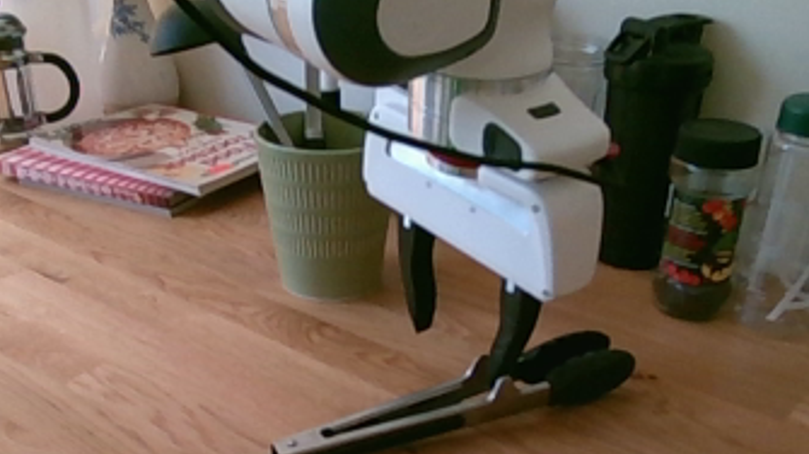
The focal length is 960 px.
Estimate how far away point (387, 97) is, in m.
0.670
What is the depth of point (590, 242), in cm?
57.2
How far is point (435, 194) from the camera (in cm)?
63.9
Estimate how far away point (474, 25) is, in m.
0.499
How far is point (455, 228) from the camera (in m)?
0.634
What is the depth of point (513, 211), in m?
0.586
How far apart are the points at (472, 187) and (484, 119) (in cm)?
6.6
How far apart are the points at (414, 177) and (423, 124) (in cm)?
7.3
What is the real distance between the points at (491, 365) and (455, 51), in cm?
23.5
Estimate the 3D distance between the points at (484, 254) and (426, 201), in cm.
6.2
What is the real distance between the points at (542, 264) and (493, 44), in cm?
13.0
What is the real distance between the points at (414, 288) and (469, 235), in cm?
9.7
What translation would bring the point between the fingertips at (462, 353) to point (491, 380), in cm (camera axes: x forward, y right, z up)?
-3.8, 1.7, -1.9
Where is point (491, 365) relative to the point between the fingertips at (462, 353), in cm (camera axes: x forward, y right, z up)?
-4.3, 1.6, -0.9
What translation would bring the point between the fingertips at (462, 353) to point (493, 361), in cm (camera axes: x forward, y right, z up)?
-4.8, 1.8, -0.6
